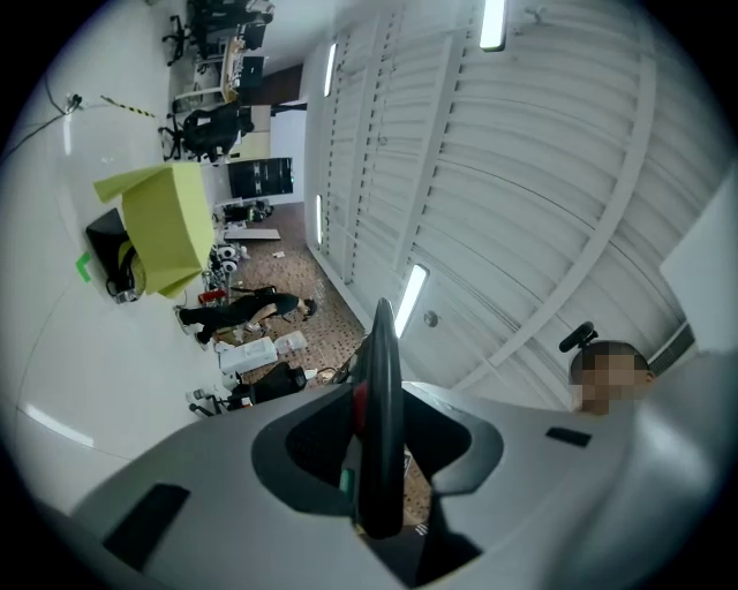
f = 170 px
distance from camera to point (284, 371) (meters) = 1.7
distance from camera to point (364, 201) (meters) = 2.9
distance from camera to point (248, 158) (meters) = 4.1
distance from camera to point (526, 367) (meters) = 1.4
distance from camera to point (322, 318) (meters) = 3.4
